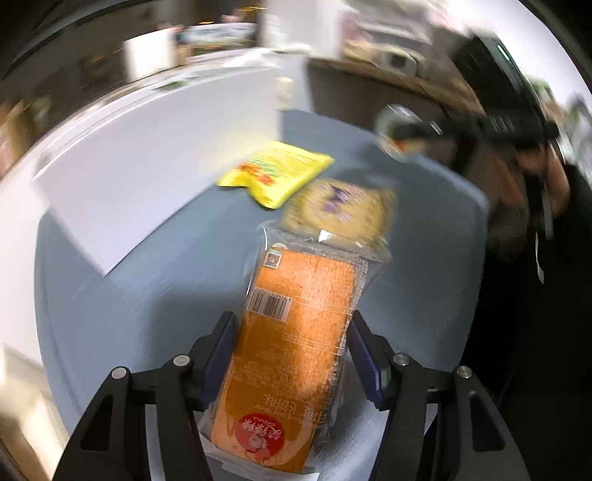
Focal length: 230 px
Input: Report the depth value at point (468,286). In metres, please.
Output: Estimated at 0.170 metres.
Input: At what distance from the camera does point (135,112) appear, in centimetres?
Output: Maybe 10.6 centimetres.
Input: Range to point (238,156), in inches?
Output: That's 8.9 inches.
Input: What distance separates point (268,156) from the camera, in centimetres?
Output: 25.1 centimetres from the camera.
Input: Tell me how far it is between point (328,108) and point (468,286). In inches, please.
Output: Close to 32.7 inches.
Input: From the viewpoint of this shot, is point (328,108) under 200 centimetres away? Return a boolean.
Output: true
